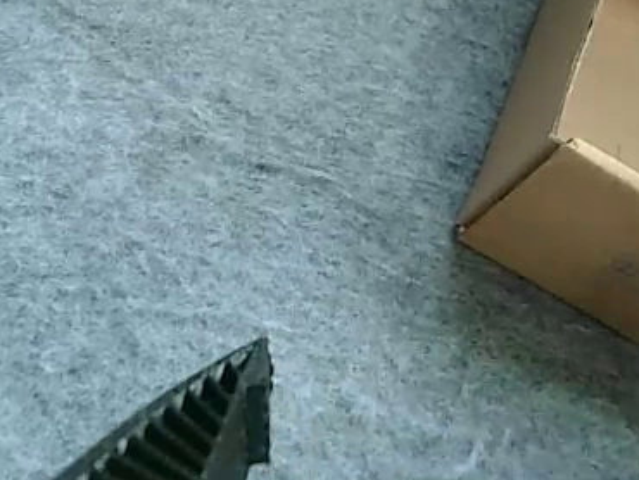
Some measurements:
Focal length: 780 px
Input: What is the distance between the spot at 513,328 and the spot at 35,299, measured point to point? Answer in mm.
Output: 123 mm
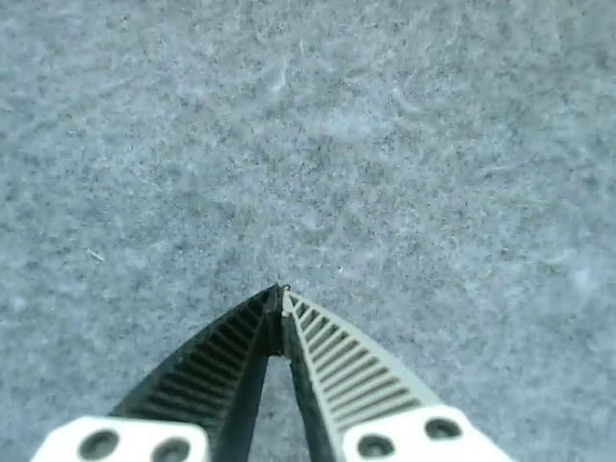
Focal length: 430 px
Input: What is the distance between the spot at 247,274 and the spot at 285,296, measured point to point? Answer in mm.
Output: 21 mm
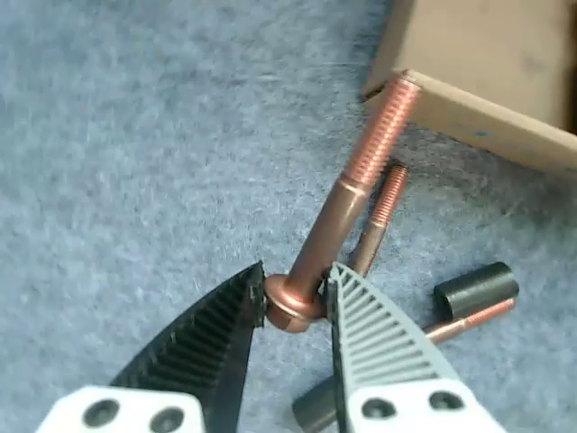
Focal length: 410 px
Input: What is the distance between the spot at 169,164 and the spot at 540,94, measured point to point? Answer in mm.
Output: 172 mm
